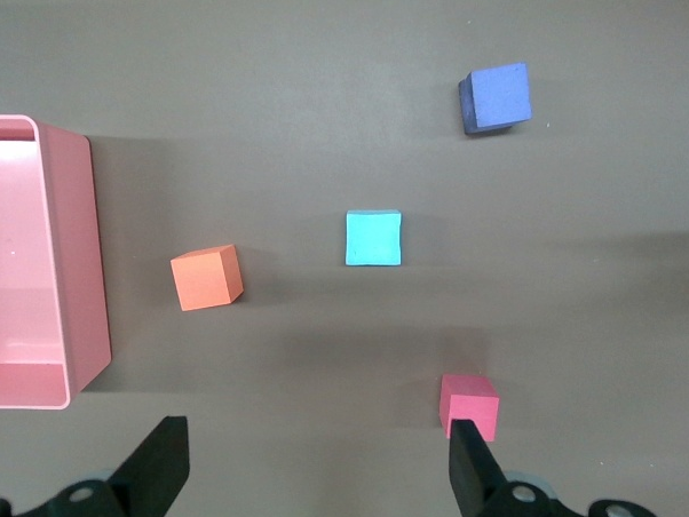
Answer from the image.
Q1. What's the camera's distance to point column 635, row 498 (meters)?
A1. Approximately 0.604 m.

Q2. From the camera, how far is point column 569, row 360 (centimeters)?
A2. 57.4 cm, roughly.

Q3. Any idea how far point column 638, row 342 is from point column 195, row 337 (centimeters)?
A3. Looks like 57.9 cm.

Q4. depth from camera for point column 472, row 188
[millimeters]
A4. 540 mm from the camera.

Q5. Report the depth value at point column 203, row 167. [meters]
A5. Around 0.548 m.

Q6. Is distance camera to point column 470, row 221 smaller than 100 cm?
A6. yes

